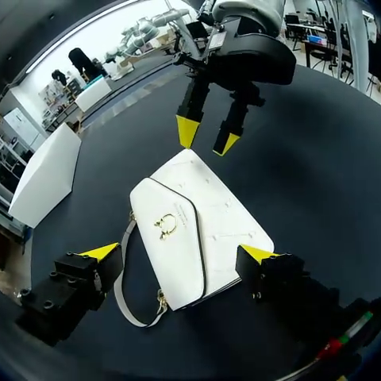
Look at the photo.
- Which object lies further away from the lens, point (183, 310) or the strap seen at (120, 294)?
- The strap seen at (120, 294) is further away.
- What depth does the camera see point (50, 112) at (mm)?
- About 3533 mm from the camera.
- Quick one: depth of point (186, 270) (mm)?
- That's 170 mm.
- does point (86, 318) sit closer to the lens than point (172, 77) does
- yes
- Are the camera and point (264, 126) separated by more than 700 mm?
- no
